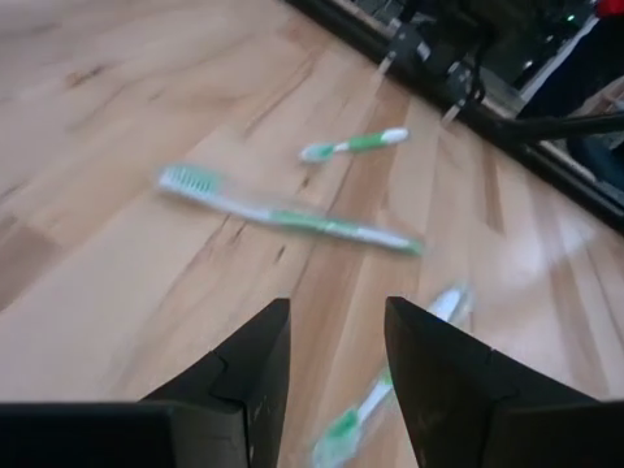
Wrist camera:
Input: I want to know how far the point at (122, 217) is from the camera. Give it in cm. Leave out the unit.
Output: 21.1
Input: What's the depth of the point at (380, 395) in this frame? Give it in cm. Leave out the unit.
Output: 21.5
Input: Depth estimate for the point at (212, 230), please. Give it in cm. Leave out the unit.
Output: 23.5
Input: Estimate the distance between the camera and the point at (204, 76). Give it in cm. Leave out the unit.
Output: 33.6
